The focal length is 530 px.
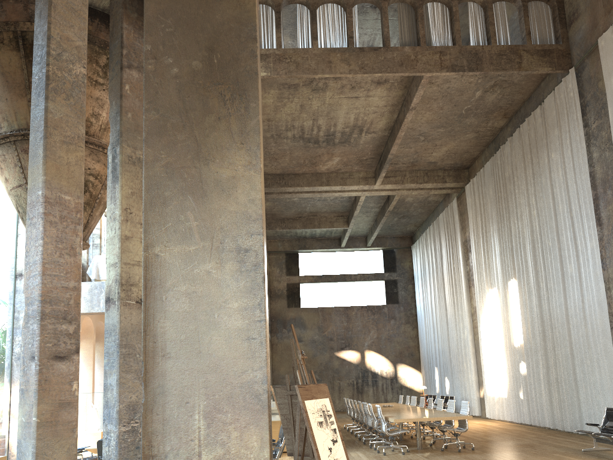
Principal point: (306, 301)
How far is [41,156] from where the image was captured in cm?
407

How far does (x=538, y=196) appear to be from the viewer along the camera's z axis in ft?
47.0

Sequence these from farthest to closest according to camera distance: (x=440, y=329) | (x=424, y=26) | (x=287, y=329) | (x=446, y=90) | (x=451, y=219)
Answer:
(x=287, y=329), (x=440, y=329), (x=451, y=219), (x=446, y=90), (x=424, y=26)

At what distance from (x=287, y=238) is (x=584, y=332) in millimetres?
18316

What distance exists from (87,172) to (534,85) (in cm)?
1251

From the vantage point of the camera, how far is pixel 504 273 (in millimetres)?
16675

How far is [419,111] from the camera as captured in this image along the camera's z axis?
51.1ft

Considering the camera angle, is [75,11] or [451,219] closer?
[75,11]

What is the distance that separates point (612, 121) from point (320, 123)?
797cm

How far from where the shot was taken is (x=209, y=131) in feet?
16.2

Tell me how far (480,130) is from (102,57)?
13.2 metres

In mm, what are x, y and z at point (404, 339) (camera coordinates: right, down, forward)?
(5342, 2100, 28538)

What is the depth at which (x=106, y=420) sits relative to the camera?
5.69m

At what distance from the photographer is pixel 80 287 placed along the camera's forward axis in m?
4.12

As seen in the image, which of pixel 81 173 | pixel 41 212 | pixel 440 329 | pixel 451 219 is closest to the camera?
pixel 41 212

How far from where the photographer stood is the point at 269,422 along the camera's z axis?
14.9 feet

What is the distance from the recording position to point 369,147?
58.5 ft

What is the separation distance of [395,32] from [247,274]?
17001 millimetres

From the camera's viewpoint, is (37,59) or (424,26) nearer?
(37,59)

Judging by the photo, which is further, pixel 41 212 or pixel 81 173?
pixel 81 173

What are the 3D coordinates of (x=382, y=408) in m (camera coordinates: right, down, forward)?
(2.13, 3.00, 14.68)

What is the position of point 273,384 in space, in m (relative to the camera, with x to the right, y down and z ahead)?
(-1.76, 4.40, 27.90)

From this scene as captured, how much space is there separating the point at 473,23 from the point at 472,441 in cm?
1041
